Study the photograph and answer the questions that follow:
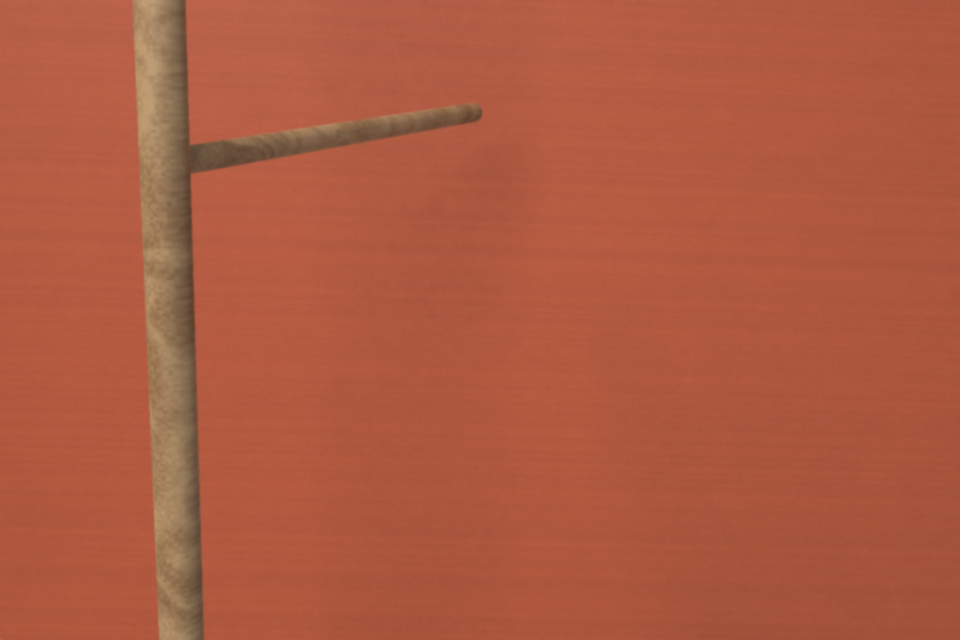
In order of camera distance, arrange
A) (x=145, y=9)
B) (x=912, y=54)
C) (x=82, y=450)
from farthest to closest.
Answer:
(x=82, y=450)
(x=912, y=54)
(x=145, y=9)

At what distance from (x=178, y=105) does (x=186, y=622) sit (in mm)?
132

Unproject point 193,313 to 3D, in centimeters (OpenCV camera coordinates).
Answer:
(-7.0, -0.2, 26.6)

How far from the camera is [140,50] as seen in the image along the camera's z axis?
245 mm

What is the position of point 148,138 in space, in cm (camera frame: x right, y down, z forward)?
(-7.6, -4.1, 25.0)

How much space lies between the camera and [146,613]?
52.3 centimetres

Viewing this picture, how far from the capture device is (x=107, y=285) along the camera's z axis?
478 millimetres

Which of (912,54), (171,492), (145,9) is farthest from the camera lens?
(912,54)

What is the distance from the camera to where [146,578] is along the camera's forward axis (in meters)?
0.517

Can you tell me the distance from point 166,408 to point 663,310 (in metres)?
0.273

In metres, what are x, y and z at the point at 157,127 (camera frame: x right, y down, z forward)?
(-0.073, -0.044, 0.249)

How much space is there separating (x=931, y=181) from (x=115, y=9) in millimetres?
353

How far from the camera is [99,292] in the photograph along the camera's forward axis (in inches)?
18.87

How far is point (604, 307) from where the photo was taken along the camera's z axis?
1.599ft

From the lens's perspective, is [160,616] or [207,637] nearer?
[160,616]

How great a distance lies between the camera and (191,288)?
0.264m

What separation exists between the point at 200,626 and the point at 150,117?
133 mm

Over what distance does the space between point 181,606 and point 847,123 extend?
33.8 cm

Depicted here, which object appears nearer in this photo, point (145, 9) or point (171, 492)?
point (145, 9)

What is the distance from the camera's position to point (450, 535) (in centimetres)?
51.6

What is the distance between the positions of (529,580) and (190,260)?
31.0 centimetres

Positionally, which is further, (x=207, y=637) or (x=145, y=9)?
(x=207, y=637)

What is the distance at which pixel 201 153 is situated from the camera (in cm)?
26.3
